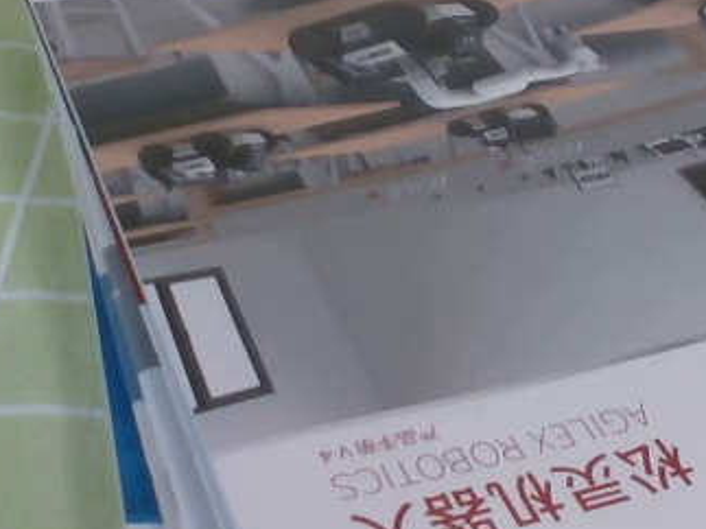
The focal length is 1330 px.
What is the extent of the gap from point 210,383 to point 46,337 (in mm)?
74

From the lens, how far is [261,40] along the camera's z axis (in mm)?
387

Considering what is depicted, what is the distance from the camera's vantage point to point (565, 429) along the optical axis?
0.832 feet

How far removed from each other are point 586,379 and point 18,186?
7.23 inches

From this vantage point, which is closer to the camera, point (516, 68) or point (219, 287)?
point (219, 287)

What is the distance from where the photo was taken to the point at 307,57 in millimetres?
378

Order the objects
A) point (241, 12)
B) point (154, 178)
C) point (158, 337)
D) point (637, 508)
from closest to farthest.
1. point (637, 508)
2. point (158, 337)
3. point (154, 178)
4. point (241, 12)

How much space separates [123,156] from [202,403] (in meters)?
0.095

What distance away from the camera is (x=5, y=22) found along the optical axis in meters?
0.445

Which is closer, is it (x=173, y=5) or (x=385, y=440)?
(x=385, y=440)

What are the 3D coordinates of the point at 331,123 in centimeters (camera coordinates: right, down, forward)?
(-0.6, -3.7, 35.1)

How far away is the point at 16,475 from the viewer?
11.48 inches

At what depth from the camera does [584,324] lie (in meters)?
0.279

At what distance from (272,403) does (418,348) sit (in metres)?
0.034

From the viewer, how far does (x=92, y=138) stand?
34.2cm

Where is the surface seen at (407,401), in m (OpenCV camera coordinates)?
(0.011, 0.027, 0.262)

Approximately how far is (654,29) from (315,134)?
10.6 centimetres

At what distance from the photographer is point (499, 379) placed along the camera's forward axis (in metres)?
0.266

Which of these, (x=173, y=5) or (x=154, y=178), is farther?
(x=173, y=5)

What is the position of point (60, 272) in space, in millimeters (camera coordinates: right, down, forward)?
(-76, 2, 345)

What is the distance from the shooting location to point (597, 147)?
0.335 meters

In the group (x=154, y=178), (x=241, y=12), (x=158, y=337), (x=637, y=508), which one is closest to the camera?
(x=637, y=508)

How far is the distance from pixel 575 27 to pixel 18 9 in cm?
19.0
